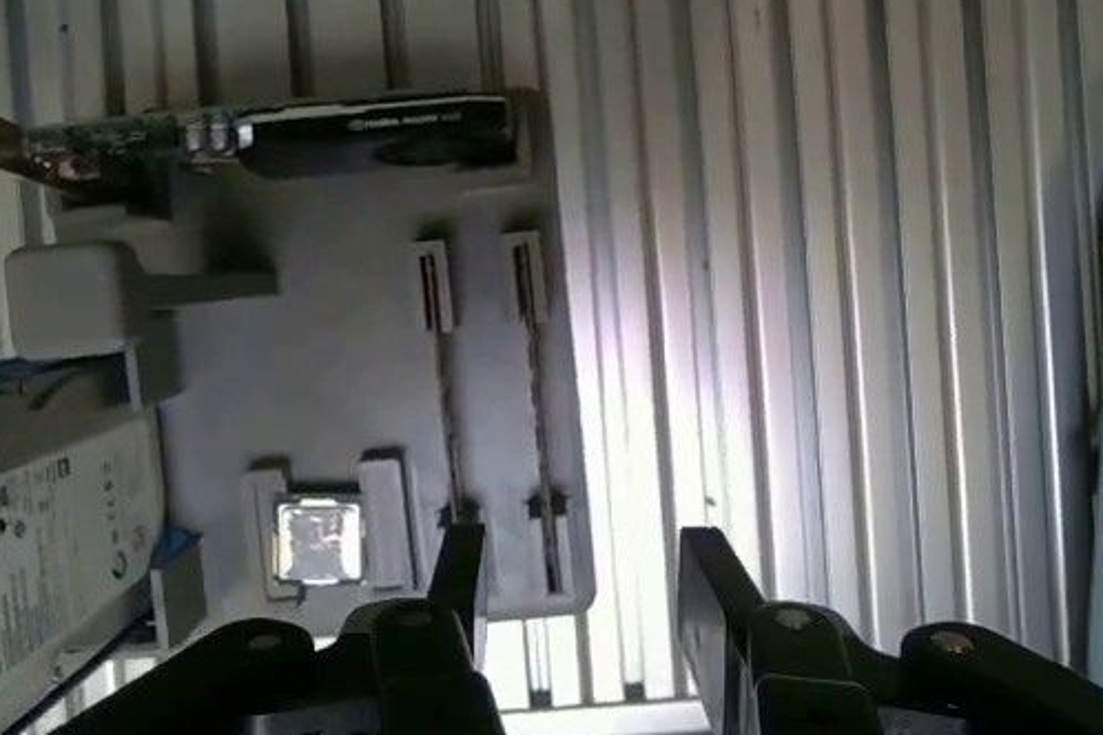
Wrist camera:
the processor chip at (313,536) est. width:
3.5 cm
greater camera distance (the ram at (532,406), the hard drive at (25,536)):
the ram
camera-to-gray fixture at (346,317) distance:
35.4 cm
